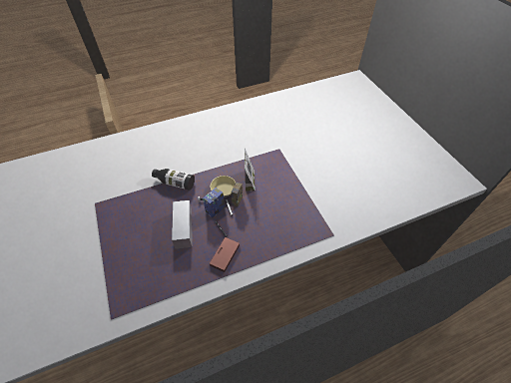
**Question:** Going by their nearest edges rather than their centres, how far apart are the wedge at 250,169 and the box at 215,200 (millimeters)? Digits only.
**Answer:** 97

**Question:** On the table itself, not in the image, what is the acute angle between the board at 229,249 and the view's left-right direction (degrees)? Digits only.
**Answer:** 65

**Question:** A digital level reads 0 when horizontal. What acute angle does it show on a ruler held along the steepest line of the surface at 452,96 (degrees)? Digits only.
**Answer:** 90

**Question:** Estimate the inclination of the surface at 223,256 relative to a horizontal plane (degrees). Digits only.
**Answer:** 1

